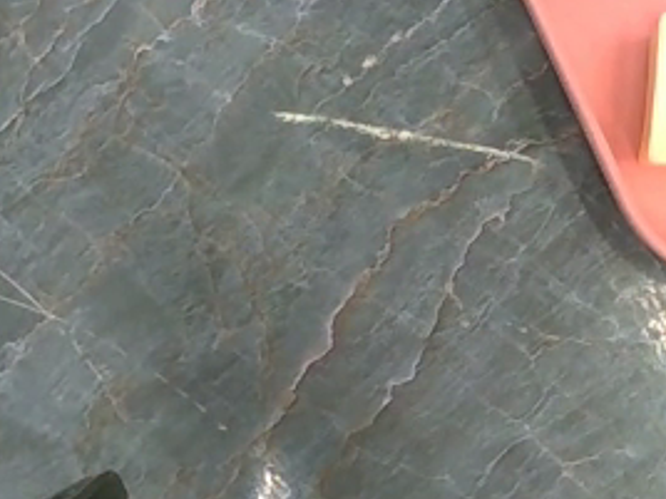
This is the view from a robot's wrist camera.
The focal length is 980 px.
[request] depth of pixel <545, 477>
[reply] 9.5 inches
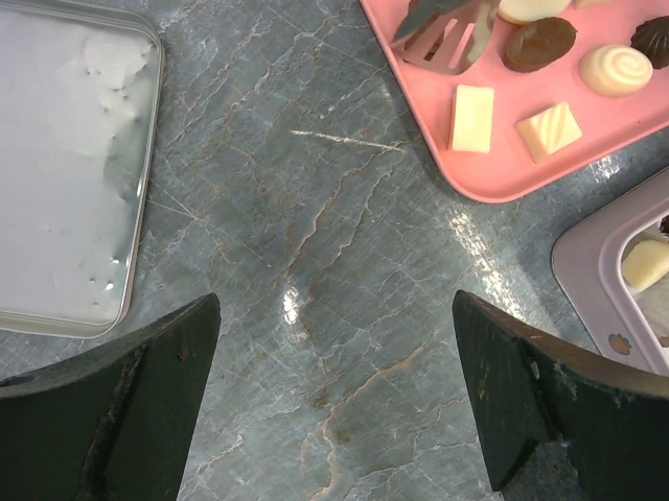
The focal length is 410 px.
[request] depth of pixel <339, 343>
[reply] 9.7 inches
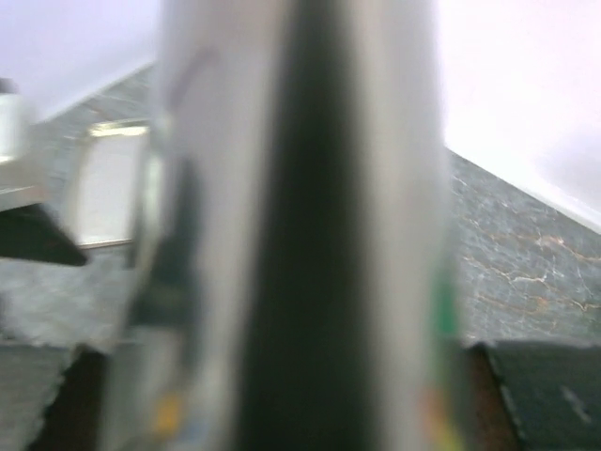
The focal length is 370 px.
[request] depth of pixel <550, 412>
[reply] 1.2 inches
